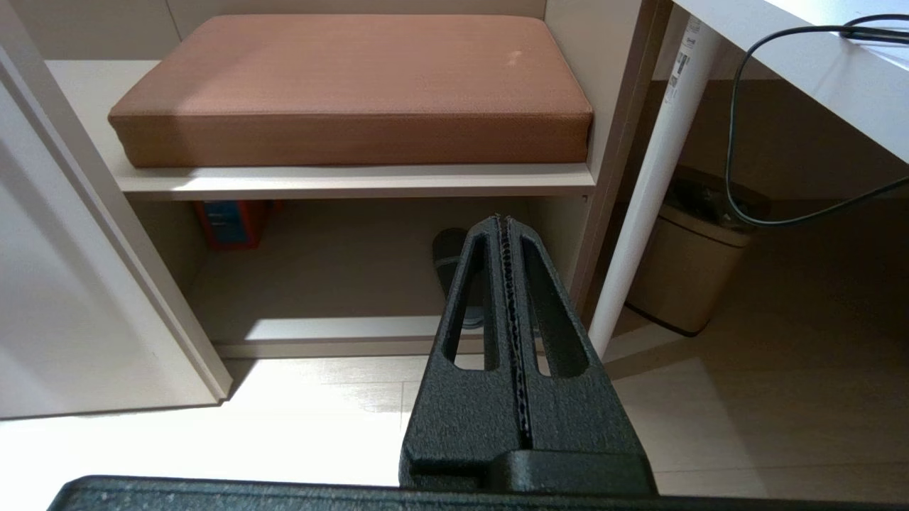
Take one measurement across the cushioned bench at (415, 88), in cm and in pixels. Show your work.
Physical span ≈ 66.8 cm
Edge pixels: (127, 92), (580, 87)
Span in the image = √((580 − 127)² + (92 − 87)²) = 453 px
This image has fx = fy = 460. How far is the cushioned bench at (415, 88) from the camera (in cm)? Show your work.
Depth = focal length × physical span ÷ span in the image = 460 × 66.8 ÷ 453 = 67.8 cm
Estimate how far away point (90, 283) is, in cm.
63.3
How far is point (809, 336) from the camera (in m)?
0.989
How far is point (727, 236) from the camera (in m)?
0.804
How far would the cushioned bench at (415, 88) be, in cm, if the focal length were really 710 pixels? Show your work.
Depth = focal length × physical span ÷ span in the image = 710 × 66.8 ÷ 453 = 104.7 cm
